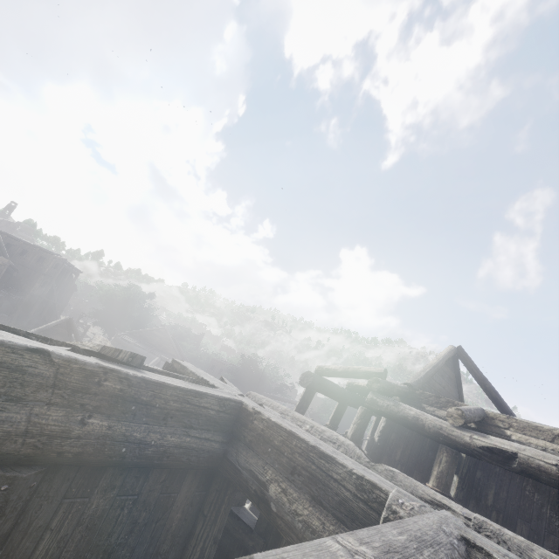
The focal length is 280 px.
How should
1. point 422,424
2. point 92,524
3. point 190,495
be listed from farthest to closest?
point 422,424
point 190,495
point 92,524

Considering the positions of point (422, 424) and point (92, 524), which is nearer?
point (92, 524)

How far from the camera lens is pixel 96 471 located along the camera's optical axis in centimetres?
256

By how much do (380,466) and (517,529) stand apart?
5819 millimetres

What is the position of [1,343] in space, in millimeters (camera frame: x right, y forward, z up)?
(-2000, 2010, -462)

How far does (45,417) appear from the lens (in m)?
2.18

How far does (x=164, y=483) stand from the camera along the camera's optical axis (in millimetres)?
3021

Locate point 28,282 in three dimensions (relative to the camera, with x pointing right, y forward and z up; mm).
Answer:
(-32175, 35812, -392)

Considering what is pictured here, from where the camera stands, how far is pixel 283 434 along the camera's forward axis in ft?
10.0

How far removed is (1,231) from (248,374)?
1518 inches

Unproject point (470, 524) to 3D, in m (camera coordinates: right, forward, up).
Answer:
(2.27, 3.33, -2.92)

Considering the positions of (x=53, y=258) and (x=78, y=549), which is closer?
(x=78, y=549)

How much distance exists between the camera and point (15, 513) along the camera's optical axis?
84.5 inches

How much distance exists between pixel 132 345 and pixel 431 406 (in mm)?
37169

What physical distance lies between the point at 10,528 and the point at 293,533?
7.39 feet

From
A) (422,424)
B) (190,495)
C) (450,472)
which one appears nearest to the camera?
(190,495)

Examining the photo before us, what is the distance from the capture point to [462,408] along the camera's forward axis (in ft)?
22.9

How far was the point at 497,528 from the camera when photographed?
10.6ft

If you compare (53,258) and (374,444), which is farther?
(53,258)

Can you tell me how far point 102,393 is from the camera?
2475 mm

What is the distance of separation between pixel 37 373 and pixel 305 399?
893 centimetres

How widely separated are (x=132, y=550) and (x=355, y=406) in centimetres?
1062

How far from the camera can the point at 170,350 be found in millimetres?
39906
